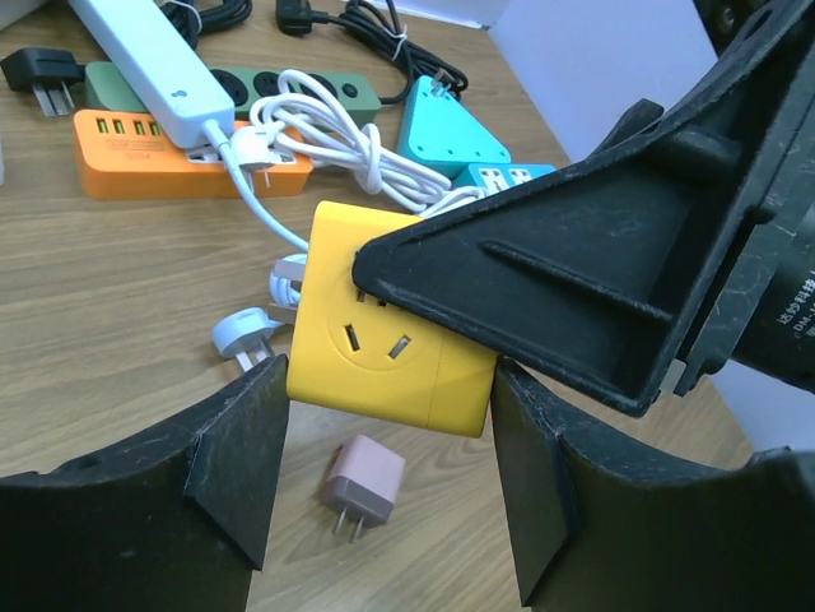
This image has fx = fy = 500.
1. Which horizontal side of the robot's hand does the plug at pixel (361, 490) occupy in the photo?
Left
2. Which direction, right or left, gets the plug over to the white power strip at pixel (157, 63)?
Left
3. does moving the white power strip to the yellow plastic cube adapter mean bringing it closer to the camera or farther from the camera?
Closer
4. the move from the yellow plastic cube adapter at pixel (369, 357) to the plug at pixel (361, 490) in camera left/right, up/down, forward/back? I need it in m.
Left: 0.019 m, down: 0.096 m, forward: 0.167 m
